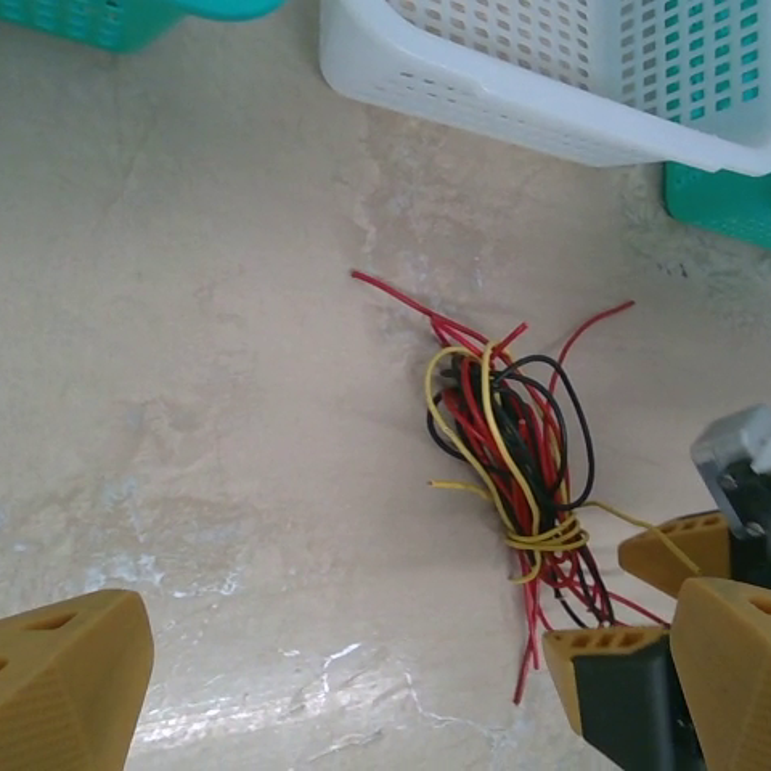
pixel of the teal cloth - no teal cloth in this image
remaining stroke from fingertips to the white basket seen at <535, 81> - 20 cm
